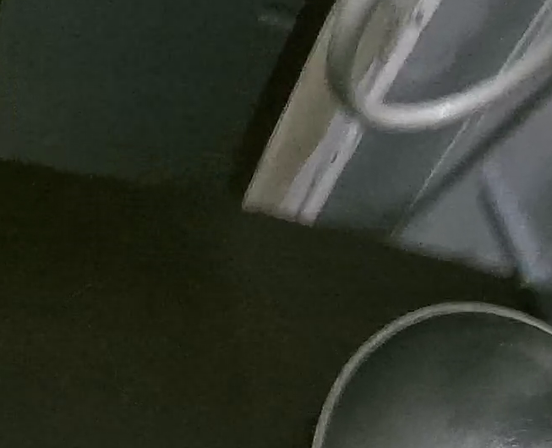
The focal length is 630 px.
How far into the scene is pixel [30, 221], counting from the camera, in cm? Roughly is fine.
around 26 cm
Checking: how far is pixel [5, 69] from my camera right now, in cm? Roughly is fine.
around 90 cm
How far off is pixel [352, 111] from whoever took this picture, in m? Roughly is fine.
around 0.46 m
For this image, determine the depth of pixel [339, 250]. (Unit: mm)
around 321 mm
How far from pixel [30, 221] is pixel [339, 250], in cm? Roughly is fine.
around 15 cm
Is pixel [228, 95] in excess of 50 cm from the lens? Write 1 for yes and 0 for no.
1
